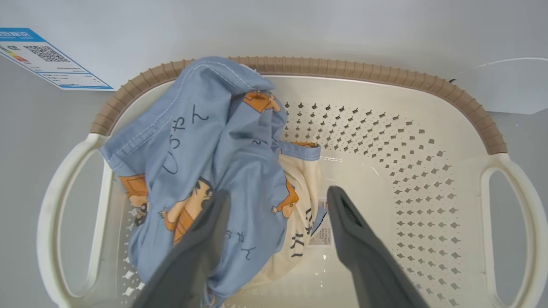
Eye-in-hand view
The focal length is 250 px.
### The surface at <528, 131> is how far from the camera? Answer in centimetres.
29.3 cm

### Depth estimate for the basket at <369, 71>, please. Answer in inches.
6.7 in

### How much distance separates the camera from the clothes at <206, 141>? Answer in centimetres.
14.4 cm

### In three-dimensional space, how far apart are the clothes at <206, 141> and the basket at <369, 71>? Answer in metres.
0.119 m

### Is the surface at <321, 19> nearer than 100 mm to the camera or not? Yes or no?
no

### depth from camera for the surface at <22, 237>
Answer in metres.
0.282 m

